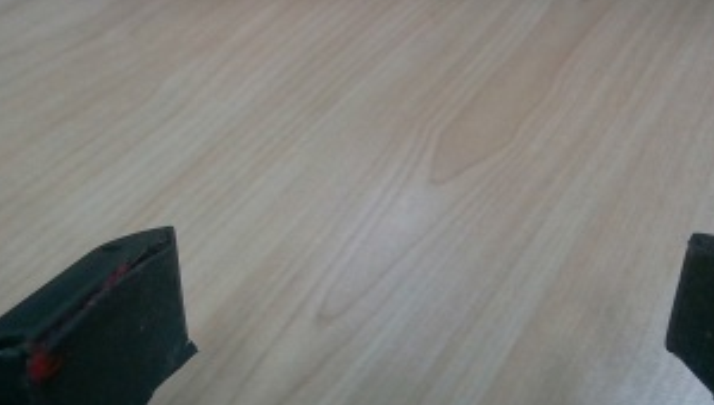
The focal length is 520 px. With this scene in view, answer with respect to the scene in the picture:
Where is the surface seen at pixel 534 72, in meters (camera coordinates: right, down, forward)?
(0.070, -0.051, 0.202)

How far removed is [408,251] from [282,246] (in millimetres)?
39

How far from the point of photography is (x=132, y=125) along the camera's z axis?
0.697 feet

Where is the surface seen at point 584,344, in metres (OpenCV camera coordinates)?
(0.058, 0.036, 0.128)

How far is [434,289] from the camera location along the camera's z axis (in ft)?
0.472

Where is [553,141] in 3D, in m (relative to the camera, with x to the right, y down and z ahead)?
(0.068, -0.021, 0.176)

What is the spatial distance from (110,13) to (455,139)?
0.202 metres

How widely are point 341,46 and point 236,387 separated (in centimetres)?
15.4

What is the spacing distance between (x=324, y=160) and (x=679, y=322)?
0.124 metres

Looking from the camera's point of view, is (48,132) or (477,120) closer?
(477,120)

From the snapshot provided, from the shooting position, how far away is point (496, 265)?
0.146 meters

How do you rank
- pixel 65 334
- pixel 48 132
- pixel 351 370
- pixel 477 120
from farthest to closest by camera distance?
1. pixel 48 132
2. pixel 477 120
3. pixel 351 370
4. pixel 65 334

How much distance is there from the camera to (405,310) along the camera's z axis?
0.141 m

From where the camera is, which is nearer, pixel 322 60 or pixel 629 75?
pixel 629 75

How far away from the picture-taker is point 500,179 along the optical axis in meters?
0.168

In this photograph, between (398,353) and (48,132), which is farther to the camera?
(48,132)

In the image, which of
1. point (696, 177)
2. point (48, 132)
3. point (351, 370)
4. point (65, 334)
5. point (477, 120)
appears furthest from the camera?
point (48, 132)

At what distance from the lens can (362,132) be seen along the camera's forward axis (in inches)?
7.56

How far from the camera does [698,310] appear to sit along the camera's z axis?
82 millimetres

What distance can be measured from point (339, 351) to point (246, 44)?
0.161 m

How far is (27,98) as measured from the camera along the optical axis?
9.24 inches

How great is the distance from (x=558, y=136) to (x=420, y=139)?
48 mm

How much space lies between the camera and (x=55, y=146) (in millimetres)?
209
